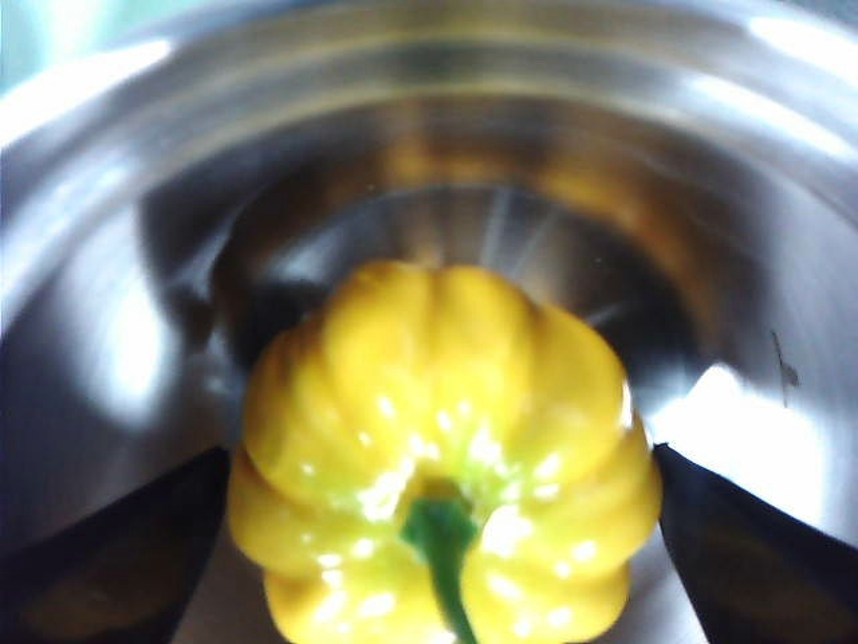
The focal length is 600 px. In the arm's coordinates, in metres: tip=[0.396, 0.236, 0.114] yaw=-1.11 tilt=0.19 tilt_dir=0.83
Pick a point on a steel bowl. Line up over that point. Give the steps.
Steel bowl: pixel (645, 160)
Where the gripper would land: (444, 465)
Error right in the picture ≈ 0.042 m
Error up in the picture ≈ 0.063 m
Picture right, in the arm's axes = (cos(yaw), sin(yaw)) = (cos(-1.11), sin(-1.11)) = (0.445, -0.896)
Picture up, in the arm's axes = (-sin(yaw), cos(yaw)) = (0.896, 0.445)
Move = error right × picture right + error up × picture up = 0.042 × (0.445, -0.896) + 0.063 × (0.896, 0.445) = (0.075, -0.010) m
Target = tip + move = (0.396, 0.236) + (0.075, -0.010) = (0.471, 0.226) m
Length of the move = √(0.075² + (-0.010)²) = 0.076 m
Lined up already (within 0.02 m)? 0.076 ≥ 0.02, so no
